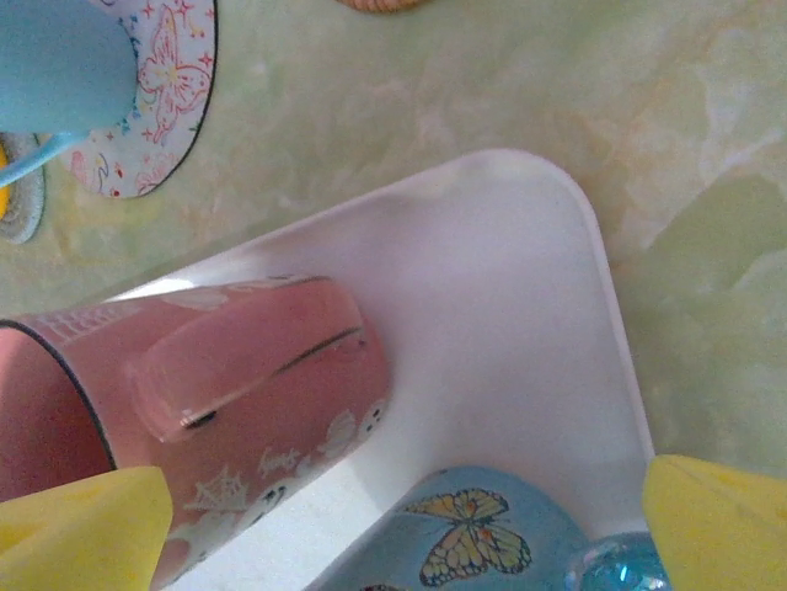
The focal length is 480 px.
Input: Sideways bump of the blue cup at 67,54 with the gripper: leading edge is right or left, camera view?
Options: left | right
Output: left
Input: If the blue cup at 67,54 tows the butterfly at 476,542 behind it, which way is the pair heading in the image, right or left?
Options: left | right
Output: left
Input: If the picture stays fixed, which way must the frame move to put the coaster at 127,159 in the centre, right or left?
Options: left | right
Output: left
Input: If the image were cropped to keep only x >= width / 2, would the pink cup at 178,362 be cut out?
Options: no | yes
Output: yes
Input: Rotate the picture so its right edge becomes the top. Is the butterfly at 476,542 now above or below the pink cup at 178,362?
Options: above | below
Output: above
